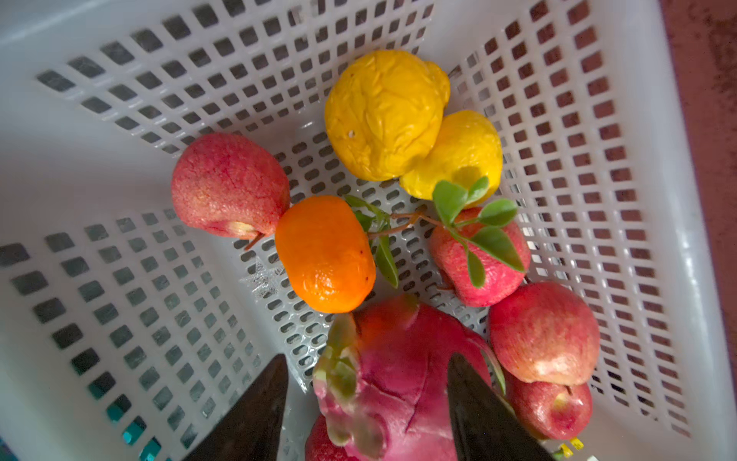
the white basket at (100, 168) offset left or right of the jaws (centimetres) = 11.6 left
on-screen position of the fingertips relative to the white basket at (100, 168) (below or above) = below
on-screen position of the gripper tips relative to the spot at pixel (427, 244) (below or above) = below
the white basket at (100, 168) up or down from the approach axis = up
